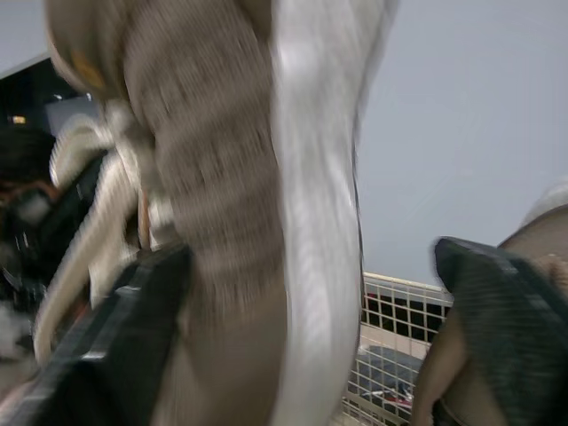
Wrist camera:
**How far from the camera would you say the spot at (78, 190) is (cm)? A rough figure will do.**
The depth is 13 centimetres.

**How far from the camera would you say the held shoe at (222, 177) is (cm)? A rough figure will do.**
The depth is 9 centimetres.

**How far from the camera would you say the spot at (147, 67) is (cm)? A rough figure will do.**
The depth is 9 centimetres.

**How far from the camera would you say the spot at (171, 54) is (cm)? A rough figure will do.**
The depth is 9 centimetres.

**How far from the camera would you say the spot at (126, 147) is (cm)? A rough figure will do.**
The depth is 11 centimetres.

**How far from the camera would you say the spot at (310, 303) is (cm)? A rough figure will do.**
The depth is 9 centimetres.

